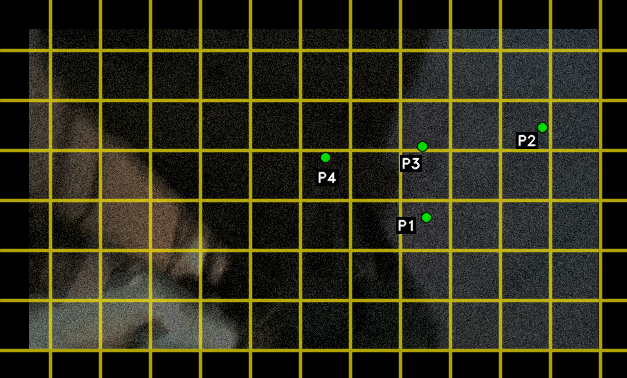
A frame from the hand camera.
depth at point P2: 0.207 meters.
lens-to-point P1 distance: 0.230 meters.
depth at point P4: 0.254 meters.
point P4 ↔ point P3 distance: 0.081 meters.
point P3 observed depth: 0.226 meters.
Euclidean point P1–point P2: 0.105 meters.
